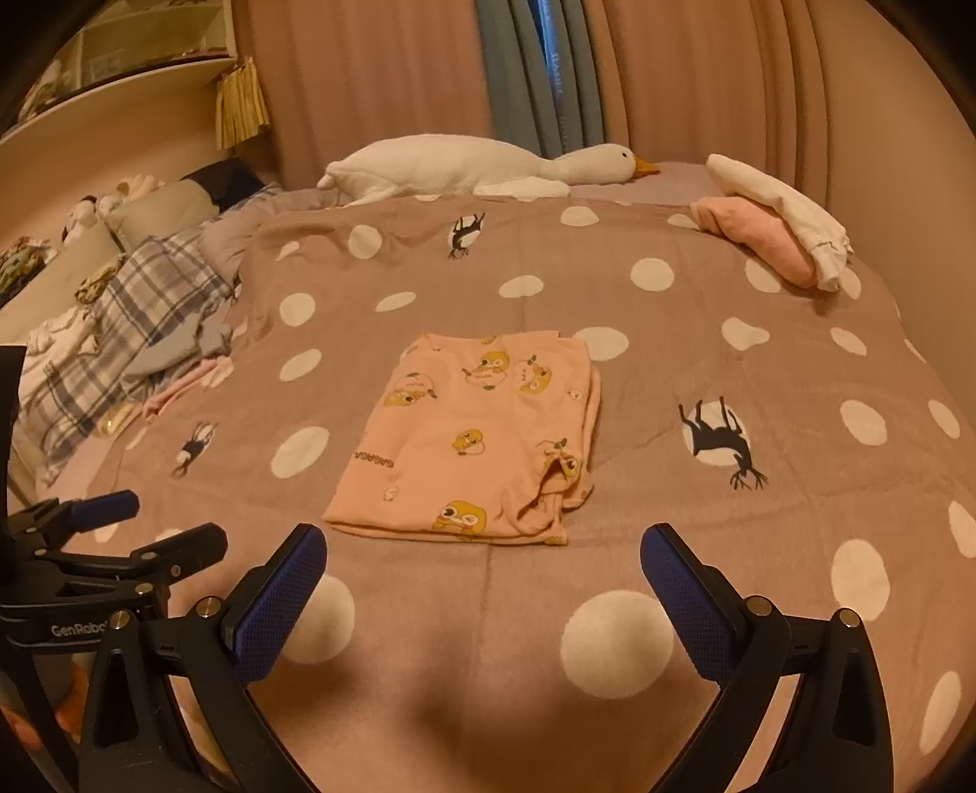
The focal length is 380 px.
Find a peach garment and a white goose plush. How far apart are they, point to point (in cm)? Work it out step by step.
Peach garment: at (476, 438), depth ~ 28.0 cm
White goose plush: at (418, 163), depth ~ 61.7 cm
Difference in the image plane ~ 54.0 cm
Depth difference = 61.7 - 28.0 = 33.7 cm
Total distance = sqrt(difference in the image plane**2 + depth difference**2) = sqrt(54.0**2 + 33.7**2) = 63.7 cm
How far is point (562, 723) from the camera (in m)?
0.140
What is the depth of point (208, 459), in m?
0.338
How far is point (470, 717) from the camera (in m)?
0.149
